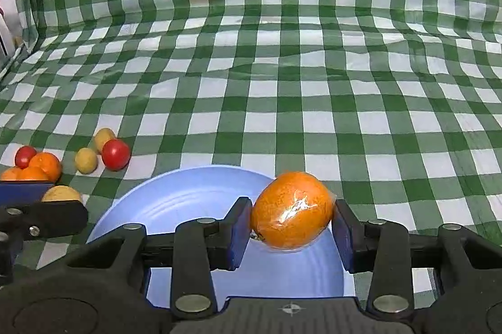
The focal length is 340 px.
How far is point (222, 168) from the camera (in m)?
0.281
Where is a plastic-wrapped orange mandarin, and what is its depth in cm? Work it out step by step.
Location: (293, 215)
Endpoints: (264, 242), (320, 181)
Apparent size = √((320 − 264)² + (242 − 181)²) = 83 px
Real size ≈ 3.5 cm
Depth = focal length × real size / apparent size = 340 × 3.5 / 83 = 14.3 cm
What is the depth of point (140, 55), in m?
0.451
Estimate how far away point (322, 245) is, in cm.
24.4
